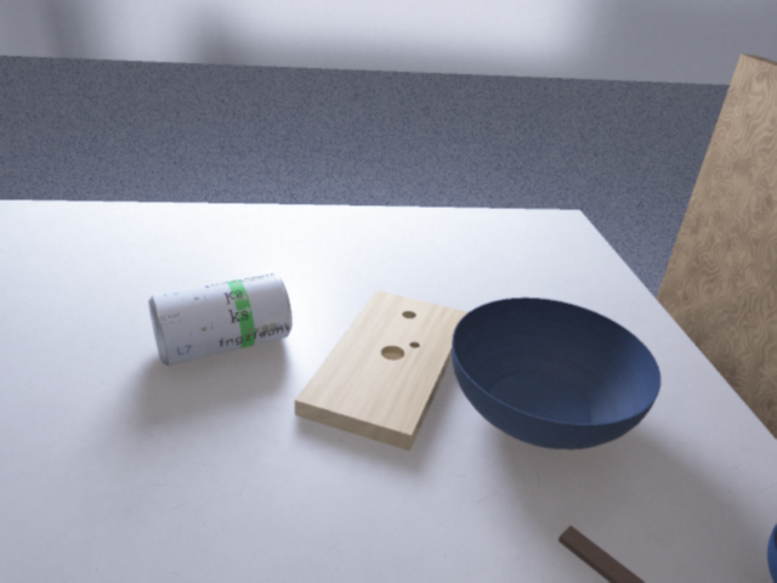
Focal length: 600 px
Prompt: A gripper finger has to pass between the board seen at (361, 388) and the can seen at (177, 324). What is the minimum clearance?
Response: ~0.046 m

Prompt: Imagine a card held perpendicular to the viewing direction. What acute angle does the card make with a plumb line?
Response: ~32°

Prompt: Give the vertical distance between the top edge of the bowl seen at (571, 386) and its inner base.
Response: ~0.061 m

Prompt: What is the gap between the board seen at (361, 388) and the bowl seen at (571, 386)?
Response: ~0.024 m

